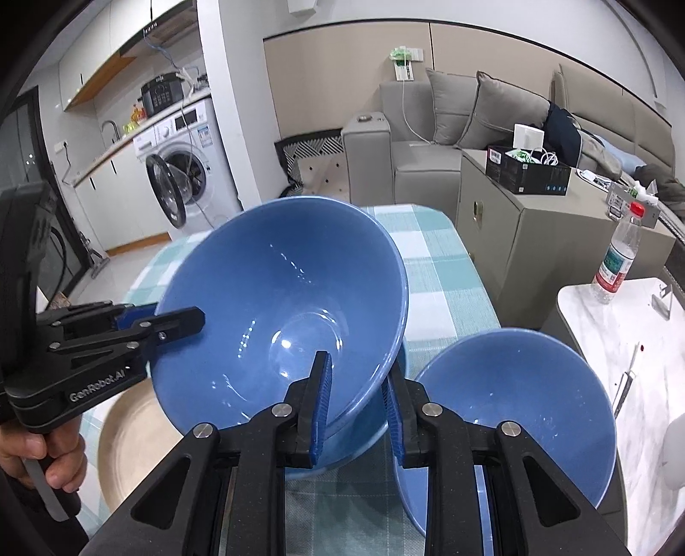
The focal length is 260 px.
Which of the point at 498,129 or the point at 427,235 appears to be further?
the point at 498,129

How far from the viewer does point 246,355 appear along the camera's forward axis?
0.613 ft

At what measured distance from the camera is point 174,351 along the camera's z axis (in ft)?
0.465

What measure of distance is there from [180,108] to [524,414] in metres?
1.677

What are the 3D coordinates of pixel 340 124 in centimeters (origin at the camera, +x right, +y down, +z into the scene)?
(-9.5, -111.5, 144.4)

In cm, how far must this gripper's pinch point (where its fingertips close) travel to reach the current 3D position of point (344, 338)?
5.2

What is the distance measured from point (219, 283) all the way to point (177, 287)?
35 millimetres

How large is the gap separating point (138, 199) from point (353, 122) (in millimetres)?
1595

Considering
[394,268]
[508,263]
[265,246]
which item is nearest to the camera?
[394,268]

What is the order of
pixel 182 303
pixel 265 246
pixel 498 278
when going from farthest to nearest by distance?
pixel 498 278 → pixel 265 246 → pixel 182 303

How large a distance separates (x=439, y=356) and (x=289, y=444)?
12.8cm

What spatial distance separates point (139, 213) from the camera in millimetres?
1407

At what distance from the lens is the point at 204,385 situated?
0.148m

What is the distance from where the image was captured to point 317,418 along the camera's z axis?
0.251 ft

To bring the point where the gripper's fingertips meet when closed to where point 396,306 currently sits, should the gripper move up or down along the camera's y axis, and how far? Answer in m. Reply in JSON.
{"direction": "up", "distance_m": 0.032}

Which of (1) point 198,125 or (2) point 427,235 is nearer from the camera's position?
(2) point 427,235

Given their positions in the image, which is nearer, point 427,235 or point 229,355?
point 229,355

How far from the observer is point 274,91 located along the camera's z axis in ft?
4.170

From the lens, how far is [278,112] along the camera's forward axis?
54.49 inches

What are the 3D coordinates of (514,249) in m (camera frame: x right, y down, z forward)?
(0.327, -0.095, 0.461)

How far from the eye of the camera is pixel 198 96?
0.865 m

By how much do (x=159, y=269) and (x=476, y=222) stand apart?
0.830m

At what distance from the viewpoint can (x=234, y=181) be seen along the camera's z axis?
1.244 meters

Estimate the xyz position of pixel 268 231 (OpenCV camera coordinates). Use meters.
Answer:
(-0.065, -0.049, 0.187)

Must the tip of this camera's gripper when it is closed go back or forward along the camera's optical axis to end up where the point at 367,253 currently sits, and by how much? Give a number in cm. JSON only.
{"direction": "forward", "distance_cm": 2.9}

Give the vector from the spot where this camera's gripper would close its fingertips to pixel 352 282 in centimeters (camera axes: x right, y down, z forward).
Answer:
(-0.2, -4.6, 4.7)

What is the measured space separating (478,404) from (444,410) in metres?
0.148
